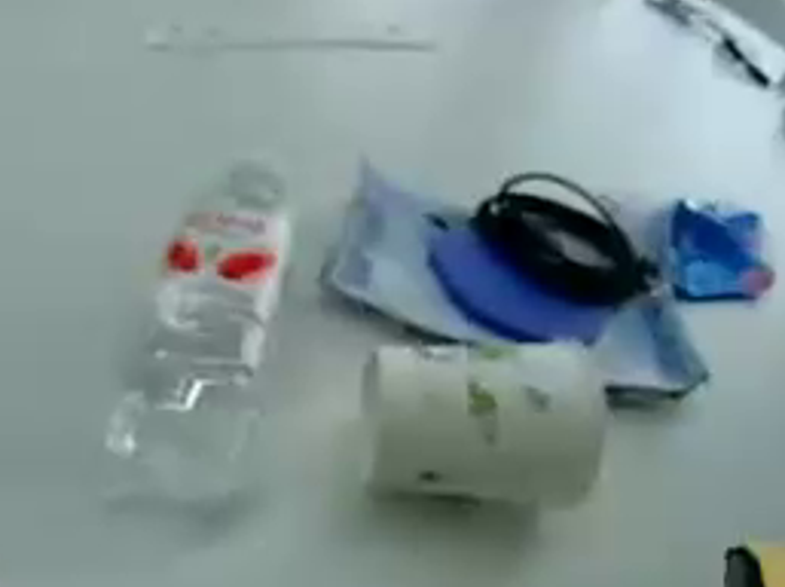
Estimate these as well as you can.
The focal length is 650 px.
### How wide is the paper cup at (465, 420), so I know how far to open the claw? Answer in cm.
In reality, the paper cup at (465, 420) is 5 centimetres wide.

